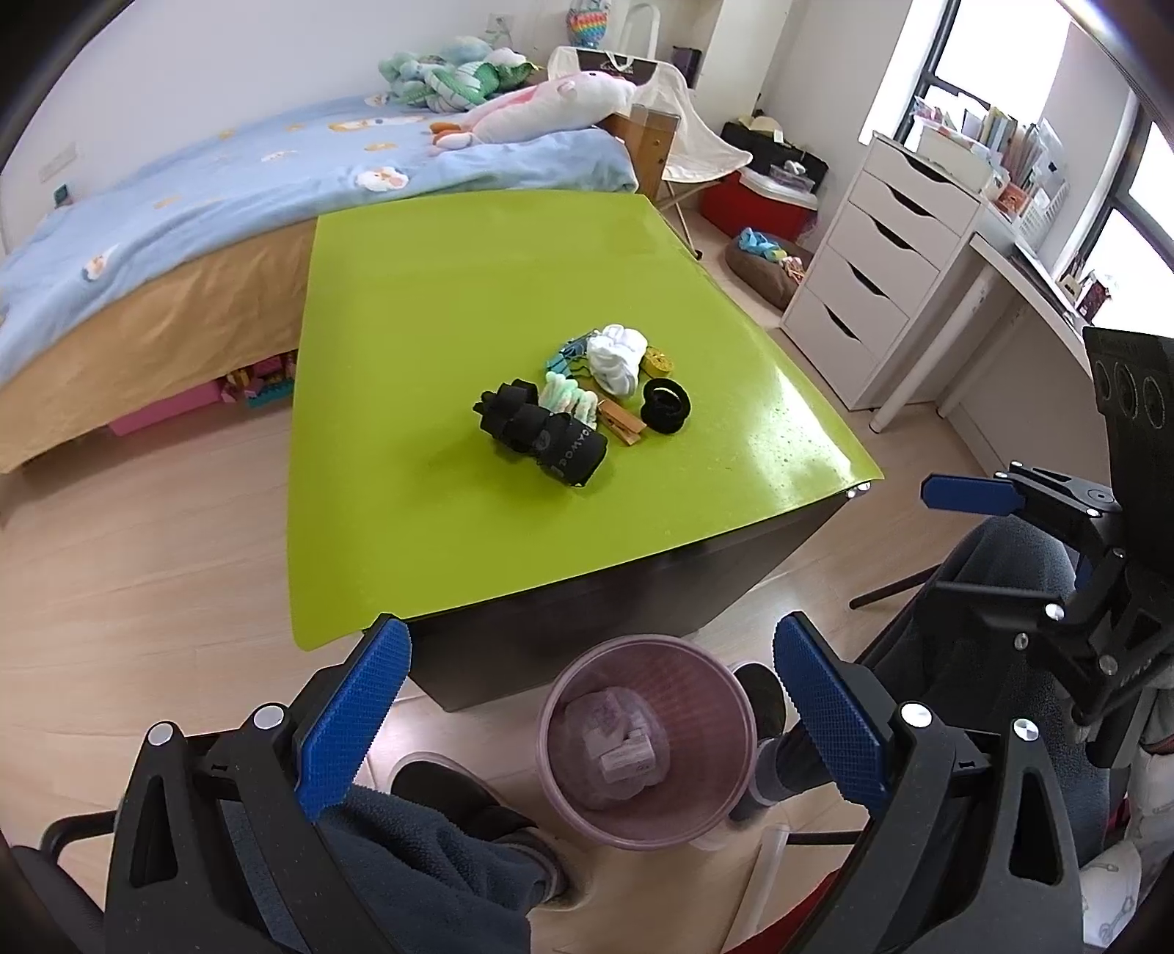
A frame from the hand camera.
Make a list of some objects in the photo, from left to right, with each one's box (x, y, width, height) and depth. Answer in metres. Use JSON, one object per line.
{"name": "pink trash bin", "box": [536, 636, 220, 215], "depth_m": 0.444}
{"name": "white cloth", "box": [547, 46, 206, 138], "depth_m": 1.140}
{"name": "white cloth", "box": [586, 324, 62, 74], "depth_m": 0.293}
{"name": "wooden clothespin", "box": [597, 399, 49, 47], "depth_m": 0.300}
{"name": "black tape roll", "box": [640, 378, 51, 56], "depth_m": 0.313}
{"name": "red storage box", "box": [700, 169, 117, 72], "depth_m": 1.395}
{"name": "white drawer cabinet", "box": [782, 136, 212, 273], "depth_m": 0.709}

